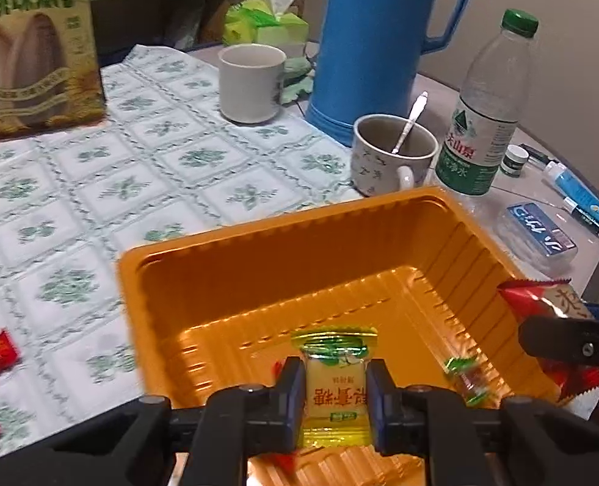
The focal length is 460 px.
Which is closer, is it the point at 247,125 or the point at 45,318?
the point at 45,318

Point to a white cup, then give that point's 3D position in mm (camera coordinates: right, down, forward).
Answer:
(252, 82), at (-58, -191, 517)

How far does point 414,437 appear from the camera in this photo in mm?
93

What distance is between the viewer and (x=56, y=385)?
278mm

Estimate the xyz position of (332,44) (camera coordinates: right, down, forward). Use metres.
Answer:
(0.035, -0.234, 0.499)

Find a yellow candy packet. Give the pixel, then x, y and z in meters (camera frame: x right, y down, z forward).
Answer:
(333, 390), at (0.010, 0.045, 0.135)

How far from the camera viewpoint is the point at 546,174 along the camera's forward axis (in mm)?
545

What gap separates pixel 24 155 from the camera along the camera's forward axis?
0.47m

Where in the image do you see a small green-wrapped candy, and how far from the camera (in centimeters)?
(463,371), 30.7 centimeters

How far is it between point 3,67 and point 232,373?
1.459 feet

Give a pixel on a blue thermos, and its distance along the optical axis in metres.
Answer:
(386, 6), 0.443 metres

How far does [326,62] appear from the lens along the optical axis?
0.52m

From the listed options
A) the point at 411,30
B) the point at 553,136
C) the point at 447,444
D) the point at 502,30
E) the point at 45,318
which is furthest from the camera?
the point at 553,136

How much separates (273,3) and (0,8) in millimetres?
434

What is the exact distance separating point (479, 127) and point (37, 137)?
0.52m

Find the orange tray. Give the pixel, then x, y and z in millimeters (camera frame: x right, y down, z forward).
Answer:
[289, 249], at (-8, 5, 338)

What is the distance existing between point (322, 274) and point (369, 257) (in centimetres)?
4.5

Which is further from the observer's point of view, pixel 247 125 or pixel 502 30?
pixel 247 125

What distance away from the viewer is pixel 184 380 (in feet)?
0.92

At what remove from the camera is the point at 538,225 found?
1.405 feet

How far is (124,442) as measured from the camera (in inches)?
2.96

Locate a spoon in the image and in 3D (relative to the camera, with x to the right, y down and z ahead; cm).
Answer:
[416, 109], at (12.6, -14.7, 47.1)

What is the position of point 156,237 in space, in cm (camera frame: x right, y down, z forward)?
(-12.9, -0.5, 39.6)
